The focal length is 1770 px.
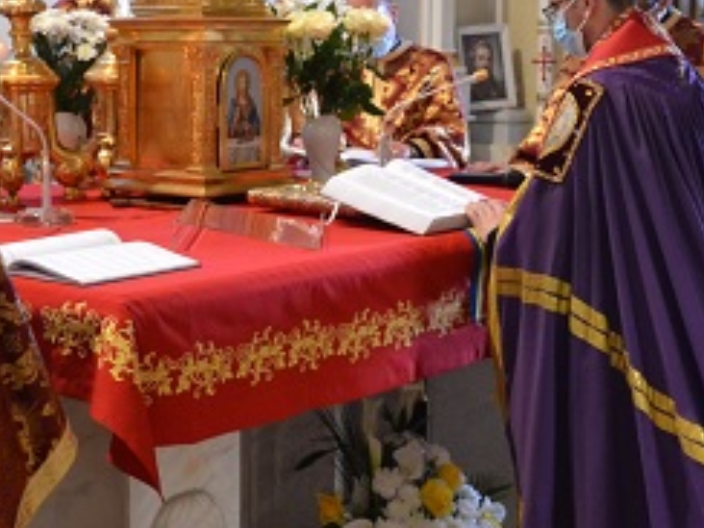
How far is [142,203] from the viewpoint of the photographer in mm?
4865

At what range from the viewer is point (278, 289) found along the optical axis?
3.91 m

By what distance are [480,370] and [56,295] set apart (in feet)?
6.79

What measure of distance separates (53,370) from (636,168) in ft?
4.60

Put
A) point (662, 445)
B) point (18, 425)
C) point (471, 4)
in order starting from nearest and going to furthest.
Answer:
point (18, 425), point (662, 445), point (471, 4)

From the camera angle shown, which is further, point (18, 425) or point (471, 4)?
point (471, 4)

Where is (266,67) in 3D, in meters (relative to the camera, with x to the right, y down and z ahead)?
(-0.23, -0.54, 4.85)

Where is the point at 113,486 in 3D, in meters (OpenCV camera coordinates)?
(-0.53, 0.50, 3.97)

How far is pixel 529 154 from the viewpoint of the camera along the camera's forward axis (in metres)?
4.20

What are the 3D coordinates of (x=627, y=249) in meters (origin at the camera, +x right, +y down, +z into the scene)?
(0.64, -0.03, 4.08)

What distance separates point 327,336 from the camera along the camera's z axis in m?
4.05

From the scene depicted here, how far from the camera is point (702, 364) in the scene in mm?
4006

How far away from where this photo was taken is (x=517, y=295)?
421 centimetres

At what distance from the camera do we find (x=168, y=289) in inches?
146

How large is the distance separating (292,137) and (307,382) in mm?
1703

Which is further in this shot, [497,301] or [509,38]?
[509,38]

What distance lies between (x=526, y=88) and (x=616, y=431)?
941cm

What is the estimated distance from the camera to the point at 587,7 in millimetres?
4269

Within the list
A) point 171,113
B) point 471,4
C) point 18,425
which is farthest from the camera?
point 471,4

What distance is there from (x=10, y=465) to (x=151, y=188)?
167 centimetres

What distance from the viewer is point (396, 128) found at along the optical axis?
20.6 feet

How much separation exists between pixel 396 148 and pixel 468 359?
5.62 feet

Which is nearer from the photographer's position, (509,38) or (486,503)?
(486,503)
